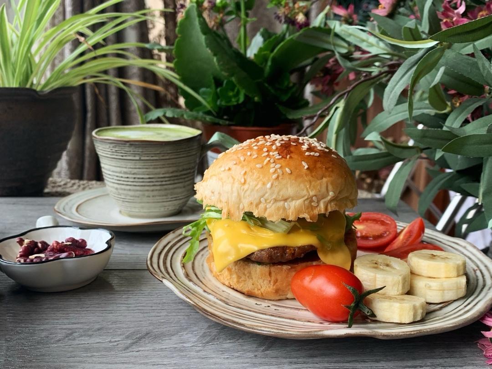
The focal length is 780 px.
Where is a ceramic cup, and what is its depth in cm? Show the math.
Position in the image: (150, 167)
Opposite edges: (100, 162), (195, 171)
Apparent size = sqrt((195 - 100)**2 + (171 - 162)**2) = 95 px
Physical size ~ 7.8 cm
Distance = focal length * physical size / apparent size = 780 * 7.8 / 95 = 64.0 cm
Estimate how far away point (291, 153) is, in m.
0.533
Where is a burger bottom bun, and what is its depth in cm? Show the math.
Position in the image: (264, 274)
Opposite edges: (217, 278), (352, 263)
Apparent size = sqrt((352 - 217)**2 + (278 - 263)**2) = 136 px
Physical size ~ 9.1 cm
Distance = focal length * physical size / apparent size = 780 * 9.1 / 136 = 52.2 cm
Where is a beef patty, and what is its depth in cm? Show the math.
Position in the image: (294, 252)
Opposite edges: (246, 258), (356, 240)
Apparent size = sqrt((356 - 246)**2 + (258 - 240)**2) = 111 px
Physical size ~ 7.6 cm
Distance = focal length * physical size / apparent size = 780 * 7.6 / 111 = 53.4 cm
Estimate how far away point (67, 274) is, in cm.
50.9
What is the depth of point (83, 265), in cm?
51.0
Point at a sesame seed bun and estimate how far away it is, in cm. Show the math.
Position in the image: (279, 179)
Opposite edges: (196, 183), (354, 179)
Apparent size = sqrt((354 - 196)**2 + (183 - 179)**2) = 158 px
Physical size ~ 10.7 cm
Distance = focal length * physical size / apparent size = 780 * 10.7 / 158 = 52.8 cm
